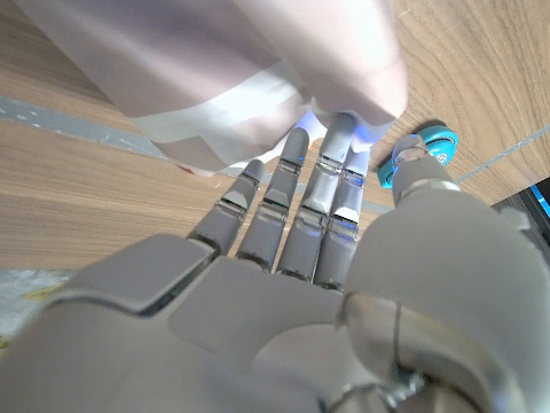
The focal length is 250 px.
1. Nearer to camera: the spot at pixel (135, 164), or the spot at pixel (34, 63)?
spot at pixel (34, 63)
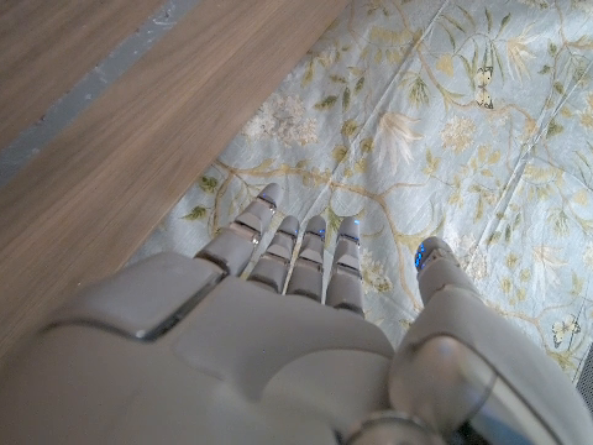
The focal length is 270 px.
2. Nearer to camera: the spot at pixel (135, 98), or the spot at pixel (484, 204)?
spot at pixel (135, 98)
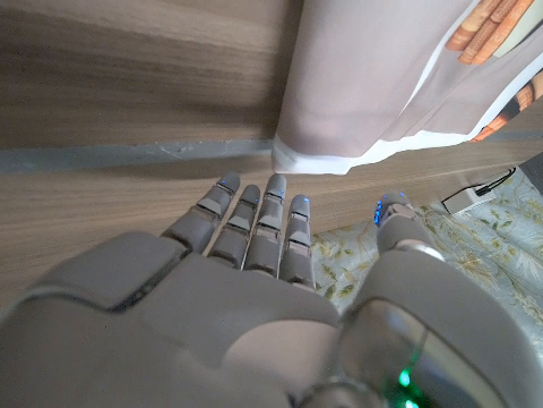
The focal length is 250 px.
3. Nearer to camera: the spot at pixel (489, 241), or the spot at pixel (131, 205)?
spot at pixel (131, 205)
